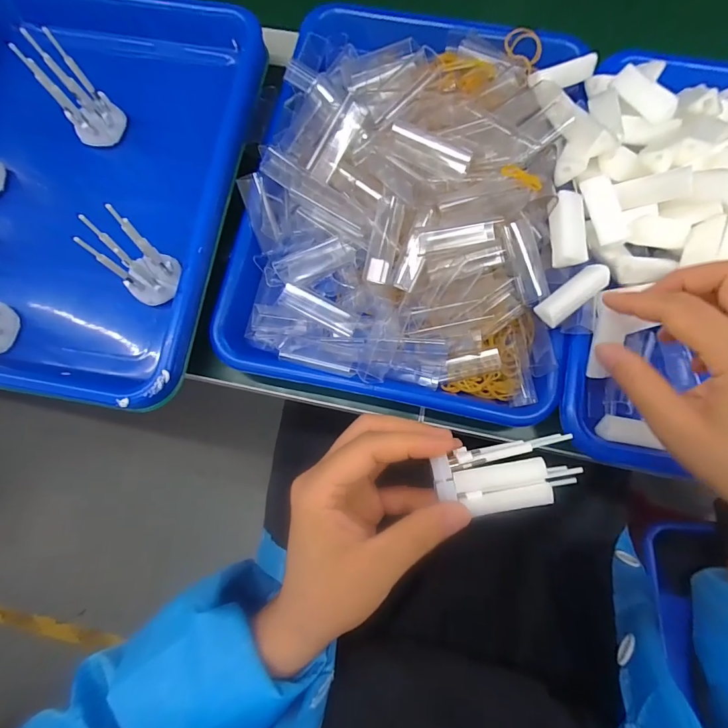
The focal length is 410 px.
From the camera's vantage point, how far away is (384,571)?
0.20 meters

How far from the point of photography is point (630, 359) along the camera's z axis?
23.2 cm

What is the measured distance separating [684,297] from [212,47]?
40.7cm

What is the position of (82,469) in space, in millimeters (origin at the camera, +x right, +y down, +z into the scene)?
(-707, 266, 1020)

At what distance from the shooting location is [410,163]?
276mm

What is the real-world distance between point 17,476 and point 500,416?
1.27 m

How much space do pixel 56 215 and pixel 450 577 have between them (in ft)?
1.55

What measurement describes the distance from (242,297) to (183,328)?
0.161ft

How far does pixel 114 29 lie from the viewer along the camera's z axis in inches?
13.74

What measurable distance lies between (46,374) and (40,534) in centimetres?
104.3

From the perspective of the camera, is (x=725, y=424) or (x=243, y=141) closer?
(x=725, y=424)

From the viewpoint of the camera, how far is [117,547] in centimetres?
99.8

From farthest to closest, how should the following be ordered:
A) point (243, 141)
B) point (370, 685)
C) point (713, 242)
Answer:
point (243, 141) > point (713, 242) > point (370, 685)

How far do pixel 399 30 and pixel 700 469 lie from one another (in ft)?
1.31

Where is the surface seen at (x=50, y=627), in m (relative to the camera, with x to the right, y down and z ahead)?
(-0.713, 0.600, 0.924)

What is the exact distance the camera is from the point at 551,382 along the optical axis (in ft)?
0.92

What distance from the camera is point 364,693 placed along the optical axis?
0.710ft

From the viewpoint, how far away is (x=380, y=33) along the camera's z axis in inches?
13.96

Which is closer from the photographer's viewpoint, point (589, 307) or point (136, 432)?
point (589, 307)

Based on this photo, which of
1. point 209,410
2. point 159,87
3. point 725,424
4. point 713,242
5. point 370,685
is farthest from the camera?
point 209,410

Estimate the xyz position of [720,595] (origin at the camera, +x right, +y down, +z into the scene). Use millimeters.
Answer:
(200, 129, 228)

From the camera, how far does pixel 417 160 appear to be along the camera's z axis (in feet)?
0.91
